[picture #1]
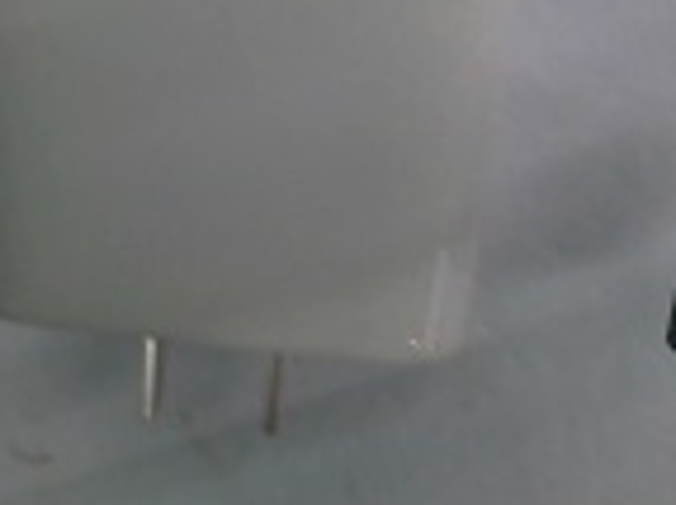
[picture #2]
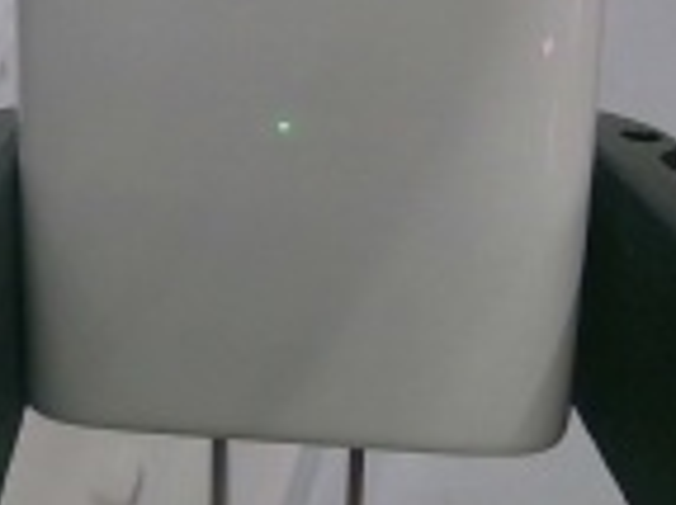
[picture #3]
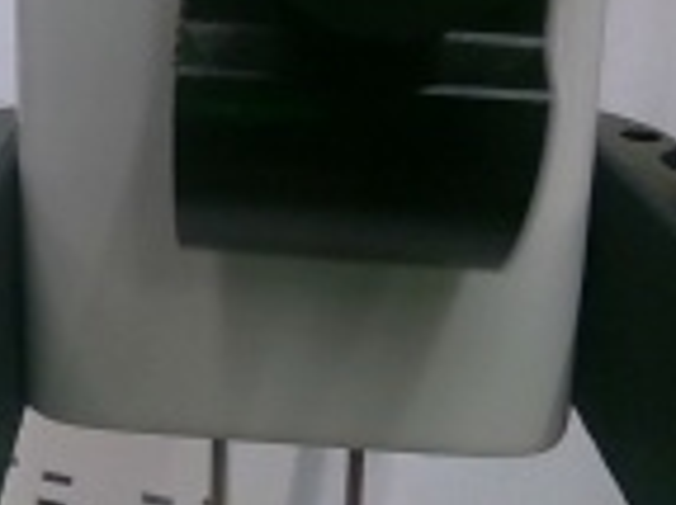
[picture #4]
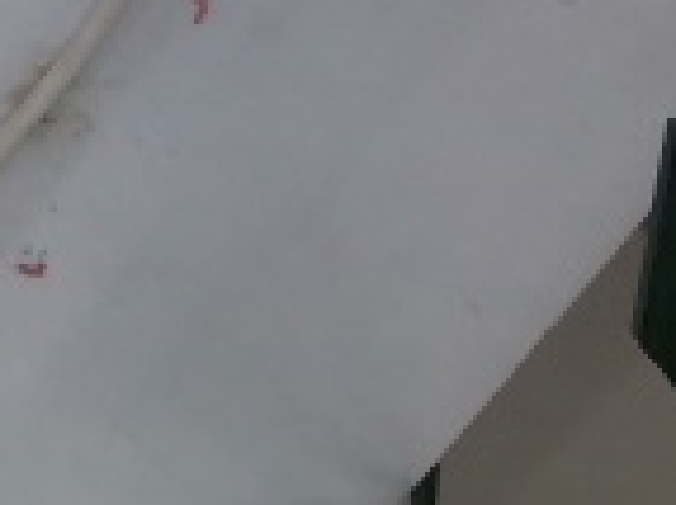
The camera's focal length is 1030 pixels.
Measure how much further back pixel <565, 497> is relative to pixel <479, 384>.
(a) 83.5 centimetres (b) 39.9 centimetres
(a) 83.5 centimetres
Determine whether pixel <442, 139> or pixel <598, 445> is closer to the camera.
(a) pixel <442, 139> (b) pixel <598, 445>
(a) pixel <442, 139>
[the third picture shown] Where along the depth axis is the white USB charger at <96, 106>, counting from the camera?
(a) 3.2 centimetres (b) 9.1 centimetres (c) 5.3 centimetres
(b) 9.1 centimetres
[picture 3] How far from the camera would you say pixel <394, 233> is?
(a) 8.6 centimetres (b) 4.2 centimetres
(a) 8.6 centimetres
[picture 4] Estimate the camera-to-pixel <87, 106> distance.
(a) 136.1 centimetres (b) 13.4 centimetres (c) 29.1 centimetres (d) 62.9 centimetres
(c) 29.1 centimetres
